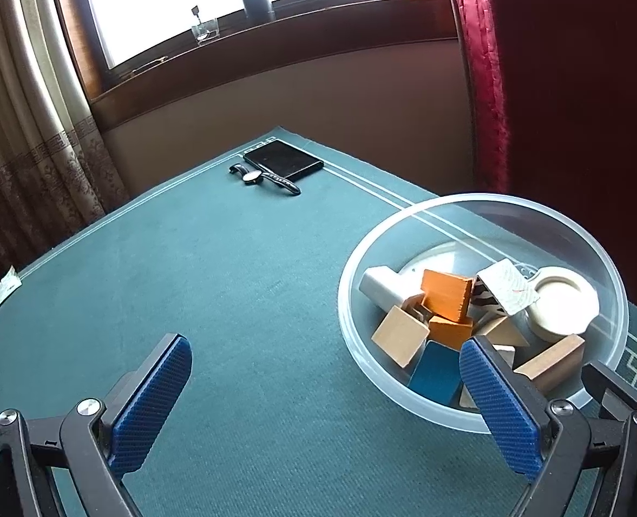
distance camera the black phone seen at (282, 160)
Give it in cm.
Answer: 50.9 cm.
Depth to the white tape roll seen at (564, 300), please. Give it in cm.
Answer: 19.6 cm.
Does the point at (376, 104) or the point at (535, 179) sit farther from the camera?
Answer: The point at (376, 104).
Give me the depth of the point at (388, 41). Give it in cm.
Answer: 61.2 cm.
